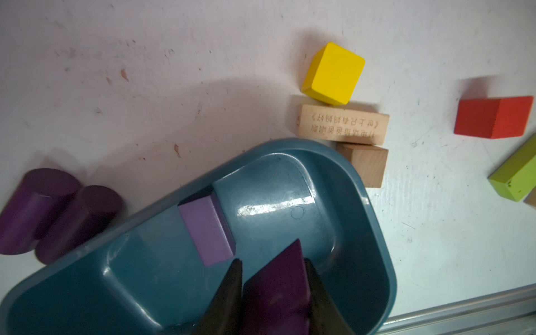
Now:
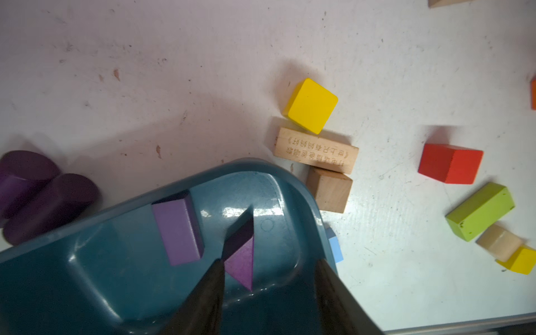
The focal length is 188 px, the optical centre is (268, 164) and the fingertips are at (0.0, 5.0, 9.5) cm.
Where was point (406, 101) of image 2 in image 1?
[435, 55]
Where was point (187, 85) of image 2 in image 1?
[198, 74]
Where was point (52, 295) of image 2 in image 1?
[93, 310]
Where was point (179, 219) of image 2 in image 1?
[207, 217]
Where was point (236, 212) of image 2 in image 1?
[263, 203]
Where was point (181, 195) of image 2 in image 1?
[206, 192]
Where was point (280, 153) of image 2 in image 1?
[305, 133]
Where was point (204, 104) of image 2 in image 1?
[218, 92]
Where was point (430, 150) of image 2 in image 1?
[467, 106]
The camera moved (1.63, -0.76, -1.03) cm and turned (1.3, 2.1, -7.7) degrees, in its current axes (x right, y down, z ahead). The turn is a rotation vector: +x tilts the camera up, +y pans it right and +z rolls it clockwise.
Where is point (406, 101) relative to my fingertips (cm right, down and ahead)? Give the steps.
Match in image 1: (435, 55)
Lens distortion: small
With the camera's turn undone = (435, 55) rotated by (-1.3, -2.1, 7.7) degrees = (433, 86)
Shift in x = 433 - 406 = 27 px
Pixels from centre = 433 - 268 = 165 px
Depth = (focal length × move right - pixels from centre × move ahead) / shift = (188 × 1.63 - 165 × (-1.03)) / 27 = (306.44 - (-169.95)) / 27 = 476.39 / 27 = 17.6 cm
Right of the camera ≈ 12.9 cm
Down from the camera ≈ -5.6 cm
Offset = (right, down, depth) - fingertips = (12.9, -5.6, 17.6) - (0.0, 5.0, 9.5) = (12.9, -10.6, 8.1) cm
Between the fingers? no
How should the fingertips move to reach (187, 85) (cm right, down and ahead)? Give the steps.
Match in image 1: (198, 74)
Lens distortion: small
With the camera's turn undone = (198, 74) rotated by (-1.3, -2.1, 7.7) degrees = (203, 69)
Shift in x = 203 - 187 = 16 px
Pixels from centre = 203 - 268 = -65 px
Depth = (focal length × move right - pixels from centre × move ahead) / shift = (188 × 1.63 - (-65) × (-1.03)) / 16 = (306.44 - 66.95) / 16 = 239.49 / 16 = 15.0 cm
Right of the camera ≈ -6.5 cm
Down from the camera ≈ -5.9 cm
Offset = (right, down, depth) - fingertips = (-6.5, -5.9, 15.0) - (0.0, 5.0, 9.5) = (-6.5, -10.9, 5.5) cm
Between the fingers? no
